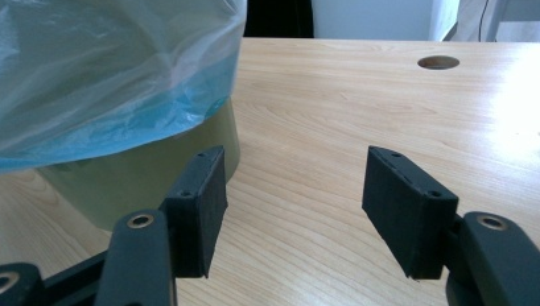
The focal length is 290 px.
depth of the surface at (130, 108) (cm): 16
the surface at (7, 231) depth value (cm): 27
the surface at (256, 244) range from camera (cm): 21
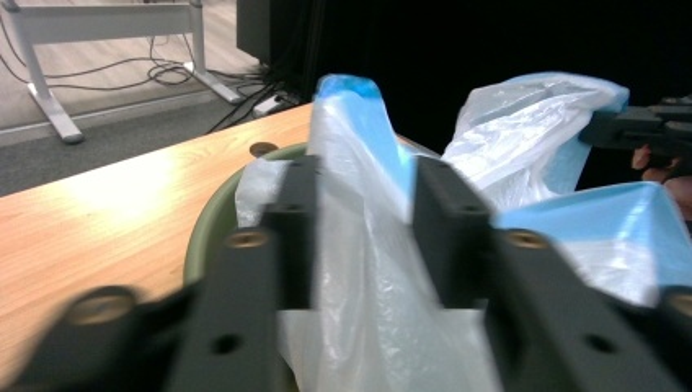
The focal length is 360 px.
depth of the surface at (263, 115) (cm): 181
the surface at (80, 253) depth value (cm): 37
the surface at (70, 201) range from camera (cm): 42
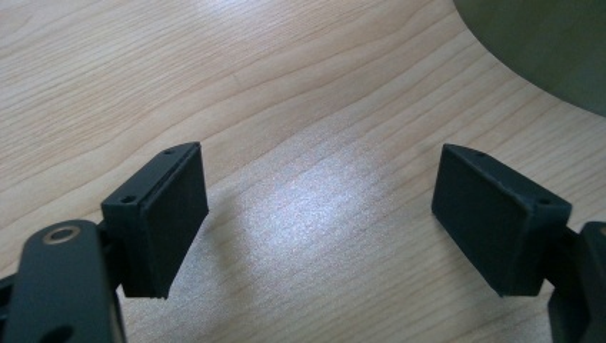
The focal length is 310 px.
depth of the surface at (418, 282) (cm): 9
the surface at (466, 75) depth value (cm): 13
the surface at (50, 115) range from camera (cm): 13
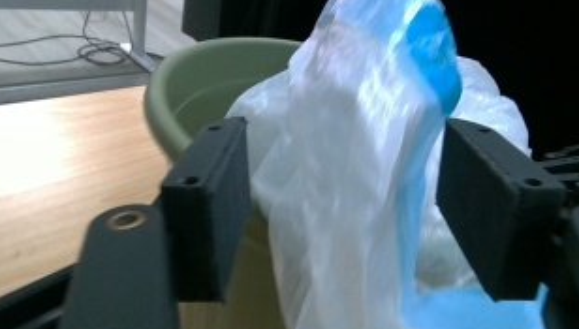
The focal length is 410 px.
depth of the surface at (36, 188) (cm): 40
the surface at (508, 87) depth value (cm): 117
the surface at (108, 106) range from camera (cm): 55
